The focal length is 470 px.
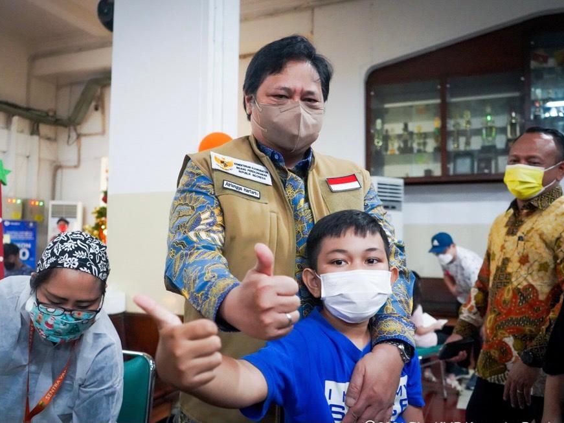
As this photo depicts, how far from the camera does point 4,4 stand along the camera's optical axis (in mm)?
5532

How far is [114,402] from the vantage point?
4.98 feet

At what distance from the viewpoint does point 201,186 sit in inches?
42.2

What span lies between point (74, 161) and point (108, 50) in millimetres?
1954

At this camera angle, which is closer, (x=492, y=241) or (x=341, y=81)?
(x=492, y=241)

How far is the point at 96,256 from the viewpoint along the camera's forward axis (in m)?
1.51

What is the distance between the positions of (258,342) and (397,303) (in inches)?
13.7

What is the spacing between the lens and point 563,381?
1.40 metres

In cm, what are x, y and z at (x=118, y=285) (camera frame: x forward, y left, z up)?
(313, 109, -50)

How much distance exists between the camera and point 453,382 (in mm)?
3943

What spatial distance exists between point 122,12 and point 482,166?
3460 mm

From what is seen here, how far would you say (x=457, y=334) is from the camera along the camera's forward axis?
212cm

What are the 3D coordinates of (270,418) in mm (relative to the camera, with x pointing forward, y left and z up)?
(1087, 26, -478)

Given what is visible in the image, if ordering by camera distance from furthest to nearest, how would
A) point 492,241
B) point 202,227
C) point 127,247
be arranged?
point 127,247, point 492,241, point 202,227

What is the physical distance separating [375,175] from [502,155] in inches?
48.0

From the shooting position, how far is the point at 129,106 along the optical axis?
3103 mm

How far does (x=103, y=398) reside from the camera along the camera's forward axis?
149cm

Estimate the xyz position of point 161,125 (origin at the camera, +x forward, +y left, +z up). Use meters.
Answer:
(3.01, 0.77, 0.55)

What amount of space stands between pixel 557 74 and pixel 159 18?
359 cm

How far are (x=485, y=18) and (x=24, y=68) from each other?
20.3 ft

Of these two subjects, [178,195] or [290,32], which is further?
[290,32]

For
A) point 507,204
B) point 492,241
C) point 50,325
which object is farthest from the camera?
point 507,204

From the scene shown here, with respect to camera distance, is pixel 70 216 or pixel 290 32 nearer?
pixel 290 32
